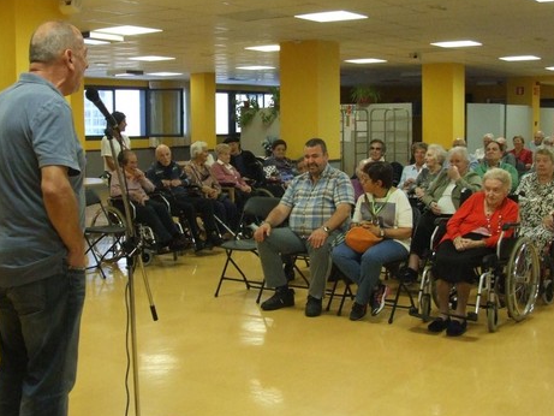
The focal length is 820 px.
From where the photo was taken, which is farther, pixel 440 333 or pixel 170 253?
pixel 170 253

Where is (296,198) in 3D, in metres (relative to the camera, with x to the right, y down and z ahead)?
(0.14, -0.07, 5.99)

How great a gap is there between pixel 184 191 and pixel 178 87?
39.3ft

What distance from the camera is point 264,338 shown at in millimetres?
5107

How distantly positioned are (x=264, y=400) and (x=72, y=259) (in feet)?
5.79

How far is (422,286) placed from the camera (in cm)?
524

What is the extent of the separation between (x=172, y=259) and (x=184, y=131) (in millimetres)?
12757

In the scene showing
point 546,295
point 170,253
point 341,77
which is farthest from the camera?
point 341,77

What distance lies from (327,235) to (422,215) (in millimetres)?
980

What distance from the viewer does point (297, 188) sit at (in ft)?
19.7

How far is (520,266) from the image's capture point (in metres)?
5.46

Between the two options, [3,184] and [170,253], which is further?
[170,253]

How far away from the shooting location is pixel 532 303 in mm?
5665

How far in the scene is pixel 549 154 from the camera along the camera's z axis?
6289 mm

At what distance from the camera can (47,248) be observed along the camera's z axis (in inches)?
94.2

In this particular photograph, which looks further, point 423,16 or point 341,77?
point 341,77

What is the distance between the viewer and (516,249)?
518cm

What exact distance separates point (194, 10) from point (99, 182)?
2072 millimetres

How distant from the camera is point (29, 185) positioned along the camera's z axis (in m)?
2.37

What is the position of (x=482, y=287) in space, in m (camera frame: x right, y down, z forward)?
(1.26, 0.49, 5.09)

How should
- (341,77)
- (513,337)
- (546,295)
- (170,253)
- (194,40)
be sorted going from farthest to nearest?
(341,77) → (194,40) → (170,253) → (546,295) → (513,337)

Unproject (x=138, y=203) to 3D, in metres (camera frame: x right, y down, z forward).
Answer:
(-1.35, -0.04, 7.93)

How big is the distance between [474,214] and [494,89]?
17.0m
